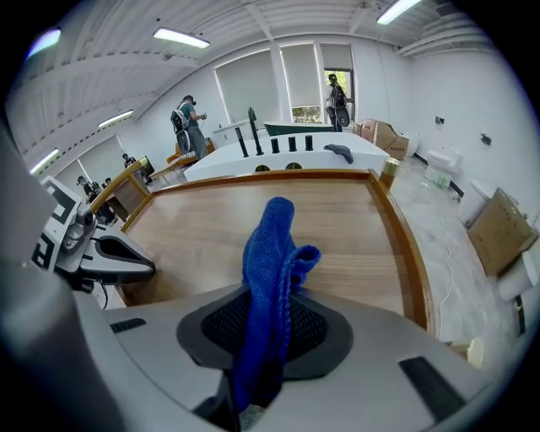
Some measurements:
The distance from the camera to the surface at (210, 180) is 28 centimeters.
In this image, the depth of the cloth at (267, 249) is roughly 10 centimeters.
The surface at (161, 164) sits 372 centimeters from the camera.
